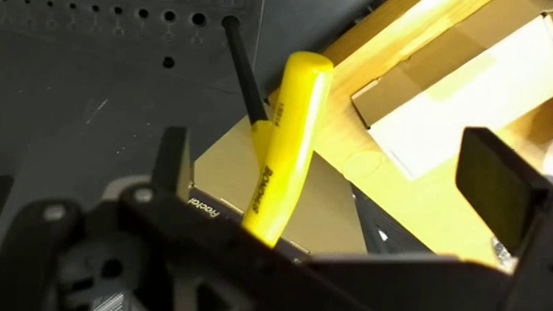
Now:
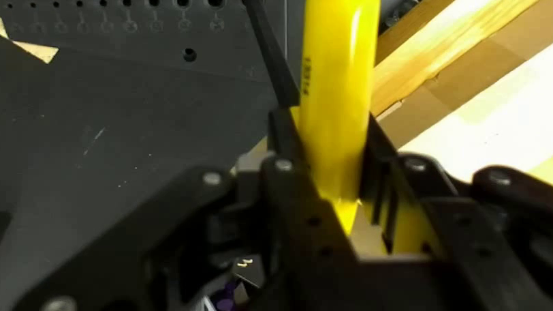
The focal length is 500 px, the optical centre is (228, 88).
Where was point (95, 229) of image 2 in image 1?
[91, 192]
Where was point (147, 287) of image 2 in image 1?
on the gripper
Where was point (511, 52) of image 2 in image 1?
[473, 40]
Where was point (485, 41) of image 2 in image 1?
[452, 29]
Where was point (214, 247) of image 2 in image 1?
on the gripper
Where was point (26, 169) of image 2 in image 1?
[28, 137]
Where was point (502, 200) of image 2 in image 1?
on the gripper
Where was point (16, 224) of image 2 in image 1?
[15, 188]
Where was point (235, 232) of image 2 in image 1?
on the gripper
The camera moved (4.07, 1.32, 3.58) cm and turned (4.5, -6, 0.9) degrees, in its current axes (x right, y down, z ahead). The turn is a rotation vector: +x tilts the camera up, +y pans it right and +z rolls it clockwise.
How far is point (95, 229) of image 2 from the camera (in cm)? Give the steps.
Same point in image 1: (91, 192)
Lens distortion: small
Corrected for the turn = (91, 192) rotated by (-4.5, 6, -0.9) degrees = (146, 233)
Disparity in x = 146 − 95 = 51 px
Pixels from centre = 146 − 228 = -82 px
Depth = (focal length × move right − pixels from centre × move ahead) ÷ disparity = (500 × 4.07 − (-82) × 3.58) ÷ 51 = (2035 − (-293.56)) ÷ 51 = 2328.56 ÷ 51 = 45.7 cm
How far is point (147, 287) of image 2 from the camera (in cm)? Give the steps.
Same point in image 1: it moves with the camera, so can't triangulate
Estimated depth ≈ 9.1 cm
